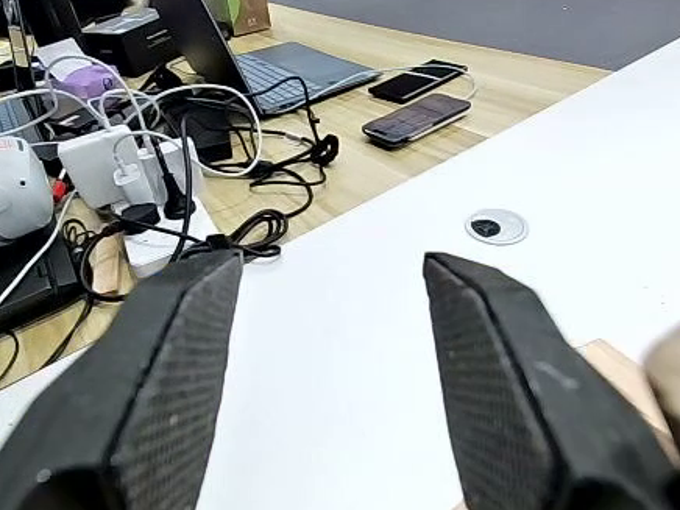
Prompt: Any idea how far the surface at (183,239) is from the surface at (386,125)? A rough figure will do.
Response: Straight line: 35 centimeters.

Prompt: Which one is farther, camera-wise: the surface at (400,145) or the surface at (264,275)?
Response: The surface at (400,145) is further away.

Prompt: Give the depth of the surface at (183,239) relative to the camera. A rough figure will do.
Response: 47 centimeters from the camera.

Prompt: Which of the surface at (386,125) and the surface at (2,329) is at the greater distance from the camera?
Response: The surface at (386,125) is more distant.

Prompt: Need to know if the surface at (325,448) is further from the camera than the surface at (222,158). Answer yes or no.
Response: no

